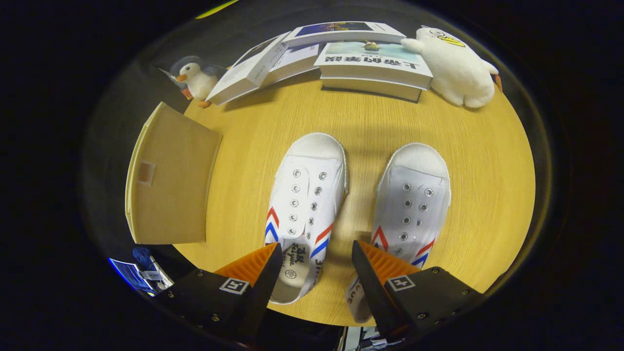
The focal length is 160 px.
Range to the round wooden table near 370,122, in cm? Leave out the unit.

21.1

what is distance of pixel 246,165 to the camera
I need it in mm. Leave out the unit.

257

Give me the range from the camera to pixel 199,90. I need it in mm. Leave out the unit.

279

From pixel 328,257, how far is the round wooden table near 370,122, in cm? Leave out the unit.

22.7

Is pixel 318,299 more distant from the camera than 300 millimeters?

no

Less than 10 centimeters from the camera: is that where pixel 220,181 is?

no

